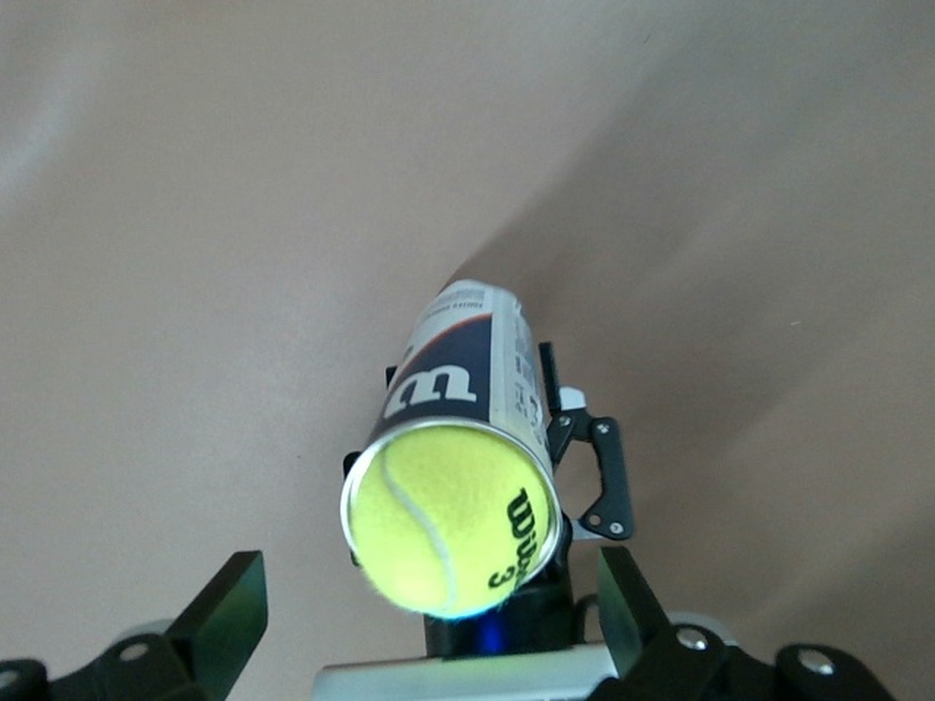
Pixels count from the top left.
Q: the move, not forward, that aims the claw at the can at x=459, y=386?
a: 0.7cm right / 4.4cm up b: 0.7cm right / 4.4cm down
A: a
Q: How far away along the pointing direction is the can at x=459, y=386 from the gripper fingertips?
a: 4.1cm b: 2.0cm
A: a
